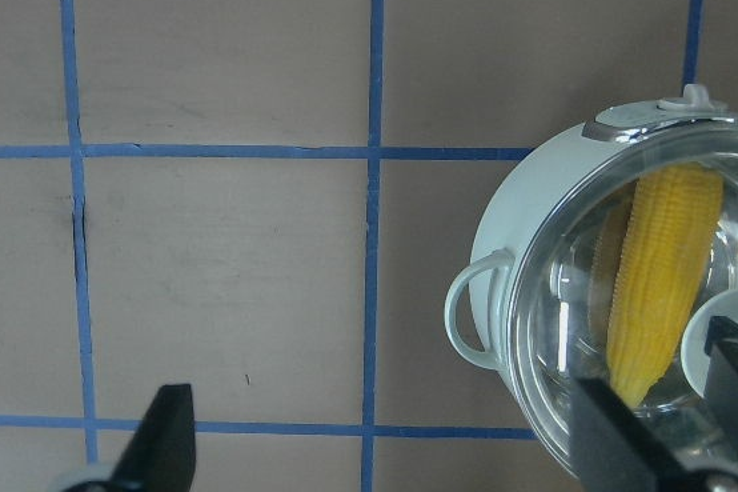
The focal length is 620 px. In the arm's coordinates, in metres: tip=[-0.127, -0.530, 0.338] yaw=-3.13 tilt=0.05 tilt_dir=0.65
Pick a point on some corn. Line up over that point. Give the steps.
Corn: pixel (676, 212)
Spot straight below the gripper: (361, 188)
Gap right in the image ≈ 0.200 m
Gap up in the image ≈ -0.001 m
Image right, in the arm's axes = (cos(yaw), sin(yaw)) = (cos(-3.13), sin(-3.13)) = (-1.000, -0.012)
Image up, in the arm's axes = (-sin(yaw), cos(yaw)) = (0.012, -1.000)
Move = gap right × image right + gap up × image up = 0.200 × (-1.000, -0.012) + (-0.001) × (0.012, -1.000) = (-0.200, -0.001) m
Goal = tip + move = (-0.127, -0.530) + (-0.200, -0.001) = (-0.327, -0.531) m
Length of the move = √((-0.200)² + (-0.001)²) = 0.200 m
Already lined up (within 0.02 m)? 0.200 ≥ 0.02, so no
